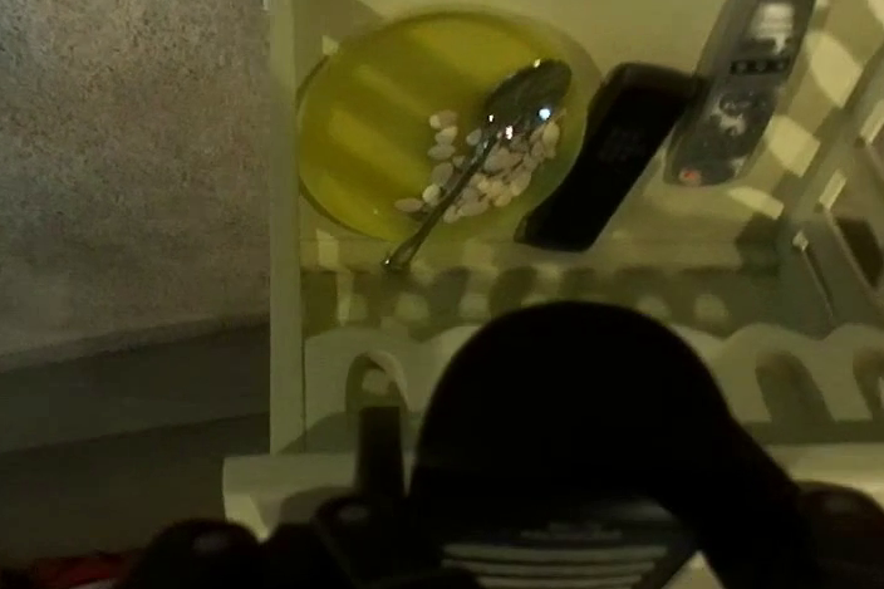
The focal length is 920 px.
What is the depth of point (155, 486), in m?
1.855
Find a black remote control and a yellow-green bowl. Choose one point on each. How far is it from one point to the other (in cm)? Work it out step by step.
Black remote control: pixel (647, 93), depth ≈ 57.2 cm
Yellow-green bowl: pixel (428, 62), depth ≈ 55.5 cm
Difference across the image ≈ 13.8 cm
Depth difference = 57.2 − 55.5 = 1.7 cm
Distance = √(difference across the image² + depth difference²) = √(13.8² + 1.7²) = 13.9 cm
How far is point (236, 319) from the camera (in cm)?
202.5
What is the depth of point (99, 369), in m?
2.042
